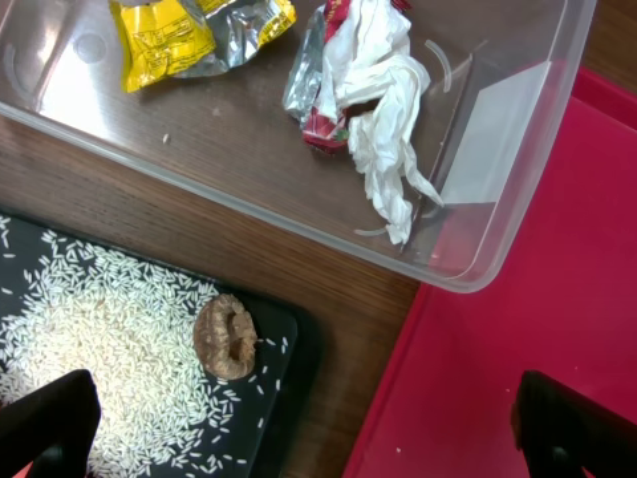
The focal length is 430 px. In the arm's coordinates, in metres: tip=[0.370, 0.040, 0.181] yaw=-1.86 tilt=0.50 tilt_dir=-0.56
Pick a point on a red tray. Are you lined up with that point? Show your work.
Red tray: at (603, 311)
Going straight down, the gripper lands at: (266, 297)
Gap right in the picture ≈ 0.253 m
Gap up in the picture ≈ -0.011 m
Picture right, in the arm's axes = (cos(yaw), sin(yaw)) = (cos(-1.86), sin(-1.86)) = (-0.285, -0.958)
Picture up, in the arm's axes = (-sin(yaw), cos(yaw)) = (0.958, -0.285)
Move = gap right · picture right + gap up · picture up = 0.253 · (-0.285, -0.958) + (-0.011) · (0.958, -0.285) = (-0.083, -0.239) m
Target = tip + move = (0.370, 0.040) + (-0.083, -0.239) = (0.287, -0.199) m
Length of the move = √((-0.083)² + (-0.239)²) = 0.253 m
Lined up (within 0.02 m)? 0.253 ≥ 0.02, so no
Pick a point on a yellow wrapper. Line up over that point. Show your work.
Yellow wrapper: at (166, 40)
Going straight down, the gripper lands at: (266, 297)
Gap right in the picture ≈ -0.062 m
Gap up in the picture ≈ 0.154 m
Picture right, in the arm's axes = (cos(yaw), sin(yaw)) = (cos(-1.86), sin(-1.86)) = (-0.285, -0.958)
Picture up, in the arm's axes = (-sin(yaw), cos(yaw)) = (0.958, -0.285)
Move = gap right · picture right + gap up · picture up = -0.062 · (-0.285, -0.958) + 0.154 · (0.958, -0.285) = (0.165, 0.016) m
Target = tip + move = (0.370, 0.040) + (0.165, 0.016) = (0.535, 0.056) m
Length of the move = √(0.165² + 0.016²) = 0.166 m
Lined up before moving (within 0.02 m)? 0.166 ≥ 0.02, so no
